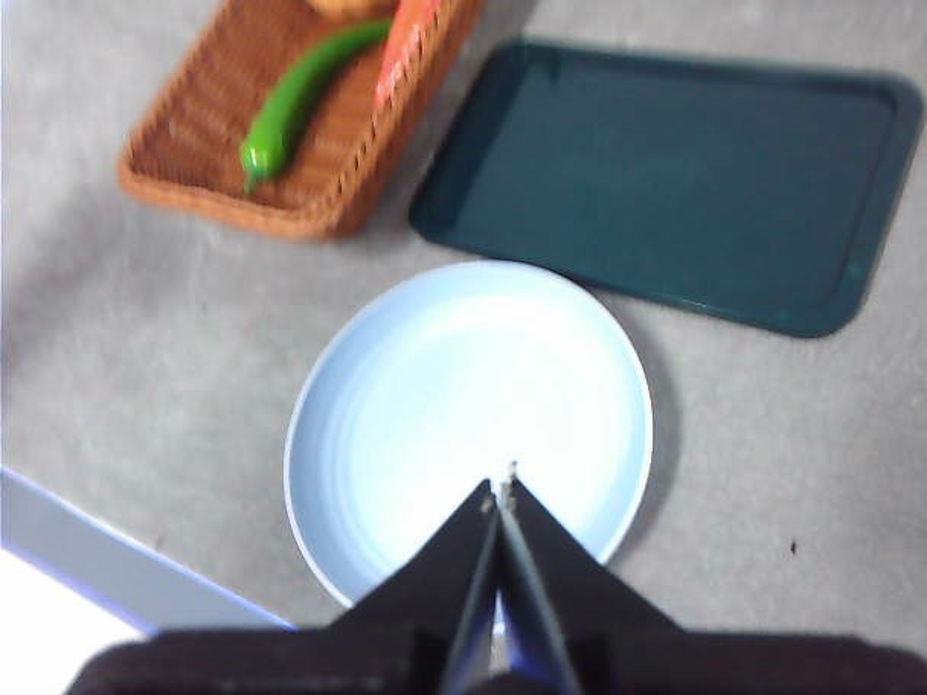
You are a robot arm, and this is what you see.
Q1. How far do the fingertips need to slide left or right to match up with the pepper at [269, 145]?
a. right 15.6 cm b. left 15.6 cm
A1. b

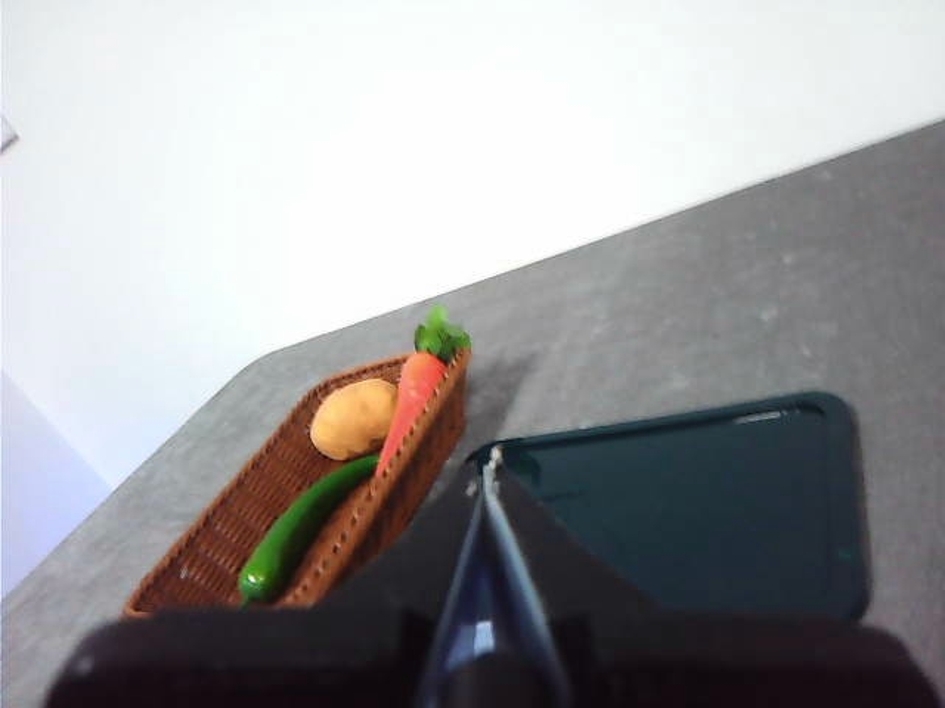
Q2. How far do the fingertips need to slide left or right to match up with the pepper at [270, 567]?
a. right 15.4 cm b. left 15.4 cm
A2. b

